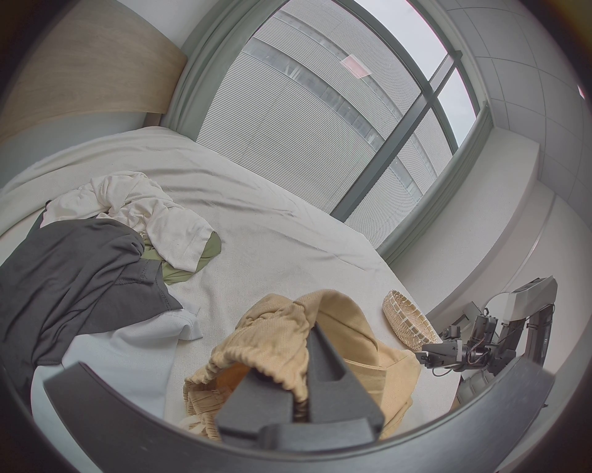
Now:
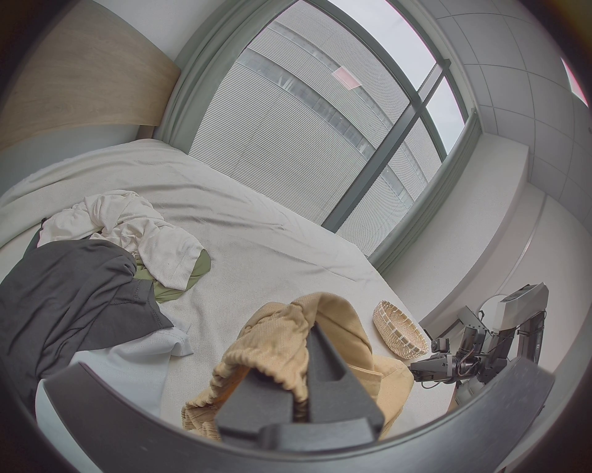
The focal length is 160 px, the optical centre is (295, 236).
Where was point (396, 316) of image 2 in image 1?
[405, 307]
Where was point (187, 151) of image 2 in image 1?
[194, 139]
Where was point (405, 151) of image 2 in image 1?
[415, 143]
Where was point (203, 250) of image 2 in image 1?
[213, 232]
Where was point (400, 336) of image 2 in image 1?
[411, 326]
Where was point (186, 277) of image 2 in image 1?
[196, 259]
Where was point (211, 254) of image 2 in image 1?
[221, 236]
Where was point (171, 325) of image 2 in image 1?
[180, 307]
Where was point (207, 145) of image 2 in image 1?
[214, 132]
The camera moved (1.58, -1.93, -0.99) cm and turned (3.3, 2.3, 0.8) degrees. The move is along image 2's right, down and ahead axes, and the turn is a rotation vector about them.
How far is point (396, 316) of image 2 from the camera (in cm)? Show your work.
In image 1: (405, 307)
Lens distortion: too large to triangulate
Depth by eye ≈ 60.4 cm
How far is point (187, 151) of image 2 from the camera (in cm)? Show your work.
In image 1: (194, 139)
Lens distortion: too large to triangulate
Depth by eye ≈ 85.1 cm
